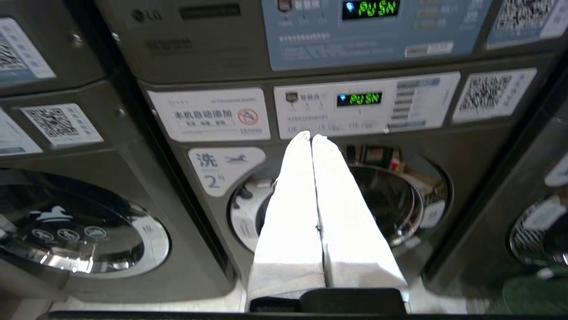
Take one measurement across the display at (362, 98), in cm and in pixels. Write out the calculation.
True span ≈ 6.9 cm
Edge pixels: (337, 100), (381, 98)
Span in the image = √((381 - 337)² + (100 - 98)²) = 44 px
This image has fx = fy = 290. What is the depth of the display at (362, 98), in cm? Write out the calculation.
Depth = focal length × true span / span in the image = 290 × 6.9 / 44 = 45.5 cm
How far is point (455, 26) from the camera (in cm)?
37.6
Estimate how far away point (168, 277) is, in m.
1.007
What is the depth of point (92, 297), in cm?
116.7
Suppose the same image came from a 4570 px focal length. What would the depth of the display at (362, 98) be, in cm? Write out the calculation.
Depth = focal length × true span / span in the image = 4570 × 6.9 / 44 = 716.7 cm
